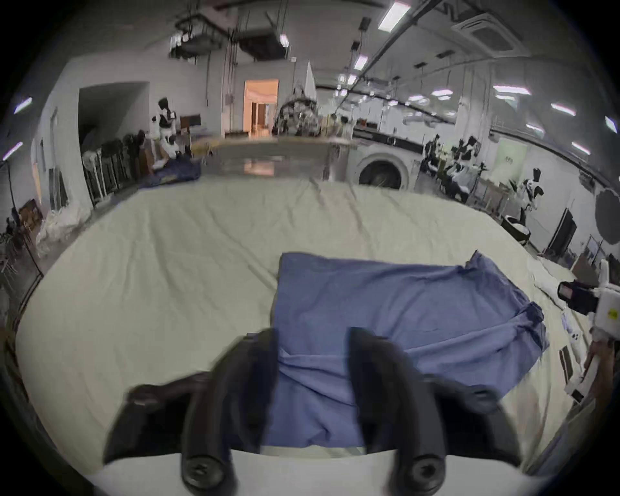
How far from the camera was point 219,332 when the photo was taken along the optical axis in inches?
8.43

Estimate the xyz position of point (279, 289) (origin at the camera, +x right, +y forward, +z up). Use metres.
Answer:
(-0.049, 0.285, -0.065)

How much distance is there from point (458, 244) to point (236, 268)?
2.043 ft

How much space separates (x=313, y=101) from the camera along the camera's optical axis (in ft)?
3.021

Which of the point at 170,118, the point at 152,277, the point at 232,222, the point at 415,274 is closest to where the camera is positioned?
the point at 152,277

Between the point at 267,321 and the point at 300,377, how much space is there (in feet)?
0.293

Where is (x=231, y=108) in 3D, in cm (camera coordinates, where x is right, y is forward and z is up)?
(-259.0, 454.5, 458.3)

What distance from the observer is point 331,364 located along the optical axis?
0.667 feet

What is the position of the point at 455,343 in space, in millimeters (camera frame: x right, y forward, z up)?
(247, 220, -161)

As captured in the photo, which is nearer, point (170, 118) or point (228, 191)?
point (228, 191)

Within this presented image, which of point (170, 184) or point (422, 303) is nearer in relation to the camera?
point (422, 303)

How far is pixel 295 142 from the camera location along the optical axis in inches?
32.35

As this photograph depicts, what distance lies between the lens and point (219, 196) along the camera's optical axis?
54.3cm

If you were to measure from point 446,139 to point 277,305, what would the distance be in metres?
7.959

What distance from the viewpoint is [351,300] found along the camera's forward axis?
0.285 metres

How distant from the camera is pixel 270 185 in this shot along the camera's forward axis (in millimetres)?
675

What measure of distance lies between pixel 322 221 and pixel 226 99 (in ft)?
20.938

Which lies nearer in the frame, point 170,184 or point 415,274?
point 415,274

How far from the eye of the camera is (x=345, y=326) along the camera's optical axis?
248mm

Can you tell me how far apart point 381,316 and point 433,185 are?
5.416 m

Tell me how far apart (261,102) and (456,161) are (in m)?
6.068

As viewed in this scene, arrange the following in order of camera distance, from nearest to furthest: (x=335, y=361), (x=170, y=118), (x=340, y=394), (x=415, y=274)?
(x=340, y=394) → (x=335, y=361) → (x=415, y=274) → (x=170, y=118)

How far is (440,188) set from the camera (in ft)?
12.120
